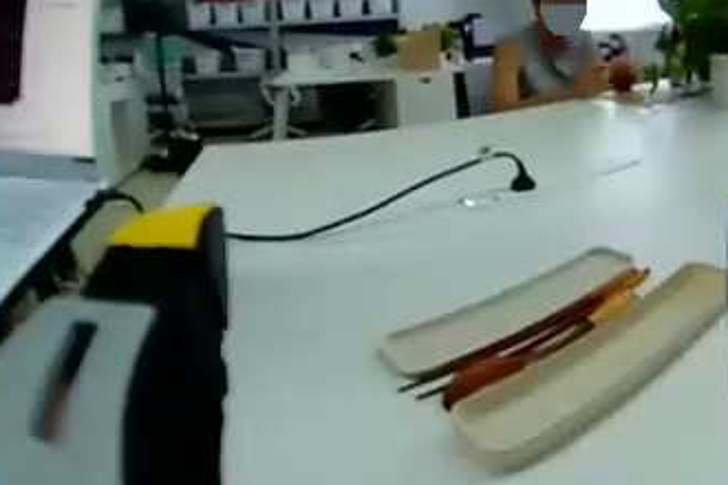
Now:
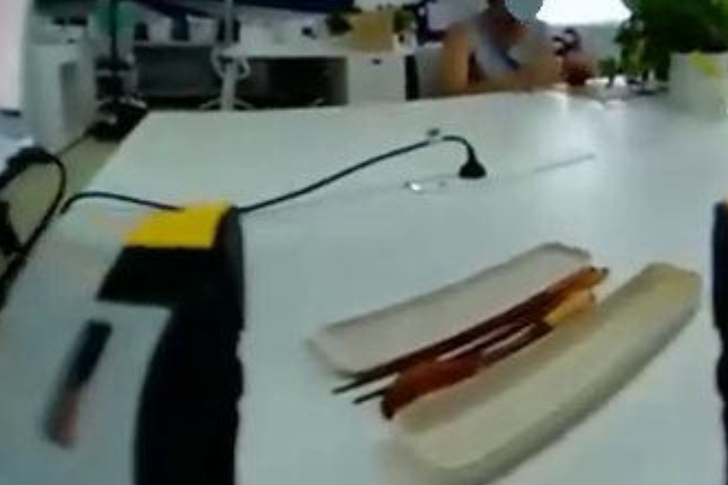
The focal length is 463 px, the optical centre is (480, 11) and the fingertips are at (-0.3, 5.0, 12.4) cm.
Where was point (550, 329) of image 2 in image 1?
[593, 327]
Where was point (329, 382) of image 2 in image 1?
[394, 382]
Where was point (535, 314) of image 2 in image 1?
[581, 313]
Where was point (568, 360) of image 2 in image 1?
[605, 355]
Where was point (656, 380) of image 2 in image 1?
[689, 368]
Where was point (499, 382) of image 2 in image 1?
[543, 376]
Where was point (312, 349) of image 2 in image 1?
[380, 355]
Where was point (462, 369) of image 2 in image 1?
[512, 366]
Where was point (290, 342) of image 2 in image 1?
[359, 350]
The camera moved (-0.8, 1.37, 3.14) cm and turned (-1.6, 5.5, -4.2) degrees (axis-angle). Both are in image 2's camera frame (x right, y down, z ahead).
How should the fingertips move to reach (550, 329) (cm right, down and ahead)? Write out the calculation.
In image 1: (593, 327)
Lens distortion: too large to triangulate
Depth by eye ≈ 26.2 cm
Right of the camera ≈ 4.8 cm
Down from the camera ≈ 22.0 cm
Offset = (right, down, depth) − fingertips = (4.8, 22.0, 26.2) − (-0.3, 5.0, 12.4) = (5.1, 17.0, 13.8) cm
Is that point where the fingertips would close? no
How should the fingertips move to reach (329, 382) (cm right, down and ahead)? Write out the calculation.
In image 1: (394, 382)
Lens distortion: too large to triangulate
Depth by eye ≈ 19.8 cm
Right of the camera ≈ -9.0 cm
Down from the camera ≈ 22.1 cm
Offset = (right, down, depth) − fingertips = (-9.0, 22.1, 19.8) − (-0.3, 5.0, 12.4) = (-8.7, 17.1, 7.4) cm
Is that point where the fingertips would close? no
